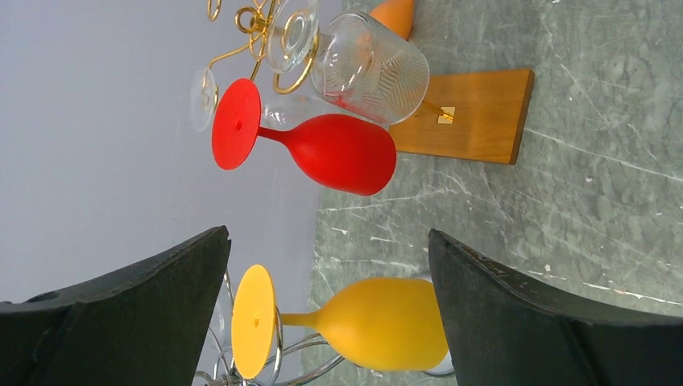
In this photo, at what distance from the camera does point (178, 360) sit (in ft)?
0.34

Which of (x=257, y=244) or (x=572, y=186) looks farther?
(x=257, y=244)

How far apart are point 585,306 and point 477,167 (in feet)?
1.46

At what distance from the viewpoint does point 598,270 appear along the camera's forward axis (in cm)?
37.5

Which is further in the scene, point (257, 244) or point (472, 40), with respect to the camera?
point (257, 244)

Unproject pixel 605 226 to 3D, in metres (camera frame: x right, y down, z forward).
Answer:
(0.287, 0.034, 0.373)

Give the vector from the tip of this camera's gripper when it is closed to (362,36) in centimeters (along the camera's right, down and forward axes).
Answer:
(2.1, -13.1, 9.8)

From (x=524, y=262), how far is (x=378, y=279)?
0.23 m

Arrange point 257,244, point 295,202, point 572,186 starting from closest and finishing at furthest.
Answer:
point 572,186 → point 257,244 → point 295,202

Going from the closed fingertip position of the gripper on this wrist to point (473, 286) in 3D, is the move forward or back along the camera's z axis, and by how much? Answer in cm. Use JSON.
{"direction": "back", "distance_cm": 5.0}

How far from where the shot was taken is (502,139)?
0.45 metres

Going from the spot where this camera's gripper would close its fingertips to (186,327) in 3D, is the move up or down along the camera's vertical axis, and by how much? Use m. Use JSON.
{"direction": "down", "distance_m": 0.025}

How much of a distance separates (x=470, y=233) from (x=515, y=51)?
0.25 meters

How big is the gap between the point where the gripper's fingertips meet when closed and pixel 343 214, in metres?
0.53

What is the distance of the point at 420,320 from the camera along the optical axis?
0.932 ft

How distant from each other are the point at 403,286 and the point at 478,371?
8.30 inches

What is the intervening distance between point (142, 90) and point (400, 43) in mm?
429

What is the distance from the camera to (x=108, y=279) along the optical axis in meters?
0.09

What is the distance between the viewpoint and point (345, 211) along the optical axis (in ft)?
2.23

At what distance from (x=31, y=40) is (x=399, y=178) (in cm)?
54.0

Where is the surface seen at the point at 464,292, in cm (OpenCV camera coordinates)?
(3.8, 3.0, 10.6)

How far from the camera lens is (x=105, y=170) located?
19.57 inches

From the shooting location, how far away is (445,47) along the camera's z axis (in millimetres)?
543

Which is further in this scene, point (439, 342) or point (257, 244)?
point (257, 244)

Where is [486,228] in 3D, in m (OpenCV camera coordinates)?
(0.197, 0.046, 0.470)

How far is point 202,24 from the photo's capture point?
56.6cm

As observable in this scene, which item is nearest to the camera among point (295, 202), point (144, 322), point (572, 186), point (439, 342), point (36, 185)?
point (144, 322)
